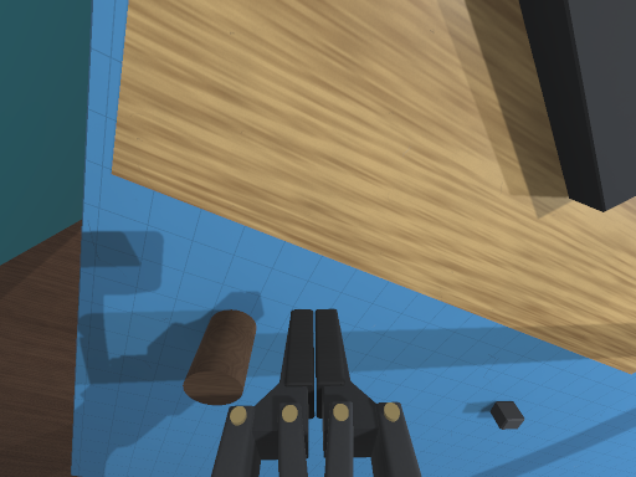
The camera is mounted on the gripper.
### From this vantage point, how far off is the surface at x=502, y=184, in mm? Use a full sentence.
The photo places the surface at x=502, y=184 at a depth of 156 millimeters.

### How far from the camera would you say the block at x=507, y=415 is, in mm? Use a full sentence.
The z-distance from the camera to the block at x=507, y=415 is 263 millimeters.

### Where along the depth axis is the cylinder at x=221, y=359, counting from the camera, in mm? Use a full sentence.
From the viewpoint of this photo, the cylinder at x=221, y=359 is 162 millimeters away.

